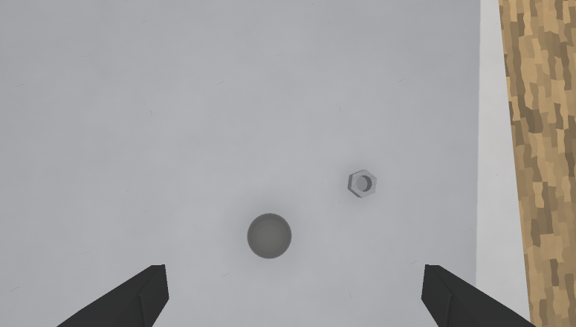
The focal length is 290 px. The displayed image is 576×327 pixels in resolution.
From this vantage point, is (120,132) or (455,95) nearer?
(120,132)

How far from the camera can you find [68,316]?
27.8 cm

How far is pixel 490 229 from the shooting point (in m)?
0.319

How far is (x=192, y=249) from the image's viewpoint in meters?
0.293

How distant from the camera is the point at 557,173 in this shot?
4.114 feet

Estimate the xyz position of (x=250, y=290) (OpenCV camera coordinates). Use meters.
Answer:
(-0.038, 0.129, 0.293)

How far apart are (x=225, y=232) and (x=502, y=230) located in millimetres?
303

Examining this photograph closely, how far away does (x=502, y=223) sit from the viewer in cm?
32.0

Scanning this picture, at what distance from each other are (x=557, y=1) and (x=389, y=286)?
1.752 meters

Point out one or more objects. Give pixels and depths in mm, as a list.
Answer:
- nut (369, 180): 304 mm
- ball (269, 235): 258 mm

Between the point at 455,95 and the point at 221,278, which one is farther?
the point at 455,95

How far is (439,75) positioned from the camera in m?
0.331

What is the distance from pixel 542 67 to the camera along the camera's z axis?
129.7 centimetres

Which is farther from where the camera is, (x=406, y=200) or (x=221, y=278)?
(x=406, y=200)

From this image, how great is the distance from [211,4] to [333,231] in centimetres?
27.6

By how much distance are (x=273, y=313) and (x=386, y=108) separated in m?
0.249

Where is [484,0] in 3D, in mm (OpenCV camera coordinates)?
(232, -191, 345)

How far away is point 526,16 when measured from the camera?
1315 millimetres
